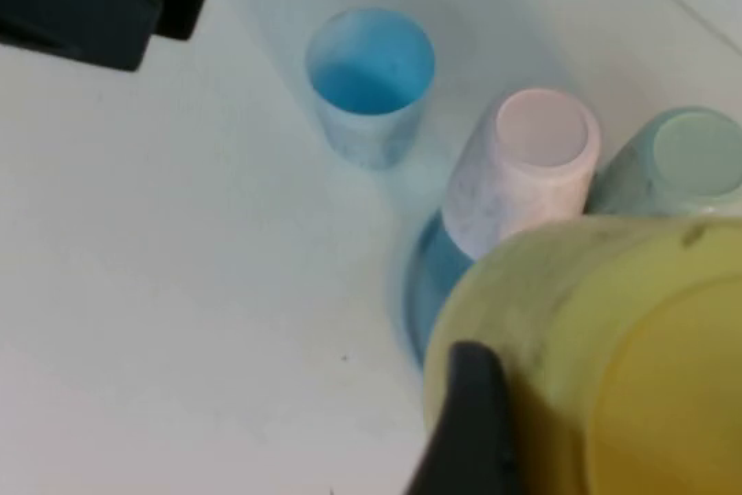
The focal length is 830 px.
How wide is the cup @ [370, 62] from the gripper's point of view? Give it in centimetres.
7.4
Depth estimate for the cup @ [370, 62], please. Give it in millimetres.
539
